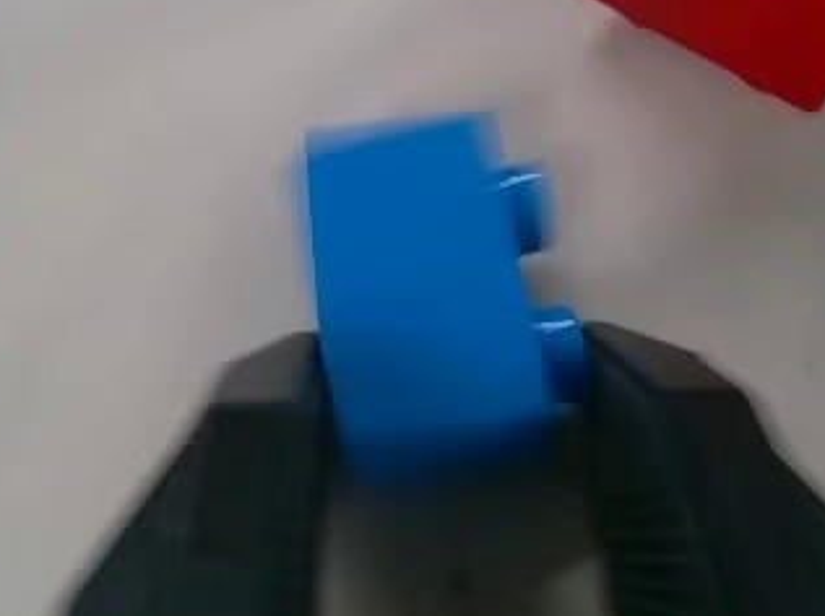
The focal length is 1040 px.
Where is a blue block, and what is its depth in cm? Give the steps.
Position in the image: (422, 295)
Edge pixels: (409, 120), (474, 463)
Apparent size = sqrt((474 - 409)**2 + (463 - 120)**2) = 349 px
Real size ~ 3.4 cm
Depth = focal length * real size / apparent size = 1040 * 3.4 / 349 = 10.1 cm
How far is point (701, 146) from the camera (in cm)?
12.3
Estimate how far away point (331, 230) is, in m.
0.098
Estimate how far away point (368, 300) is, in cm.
9.4
